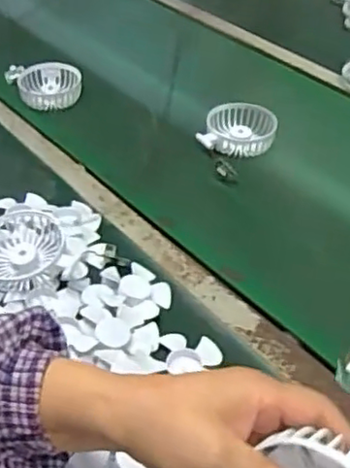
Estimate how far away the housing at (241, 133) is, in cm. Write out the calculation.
Edges: (195, 134), (276, 133)
Actual size ≈ 10.5 cm
Apparent size = √((276 − 195)² + (134 − 133)²) = 81 px
Focal length ≈ 630 px
Depth = focal length × actual size ÷ apparent size = 630 × 10.5 ÷ 81 = 81.7 cm
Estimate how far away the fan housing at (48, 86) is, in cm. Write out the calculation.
Edges: (6, 81), (82, 74)
Actual size ≈ 11.2 cm
Apparent size = √((82 − 6)² + (81 − 74)²) = 76 px
Depth = focal length × actual size ÷ apparent size = 630 × 11.2 ÷ 76 = 92.8 cm
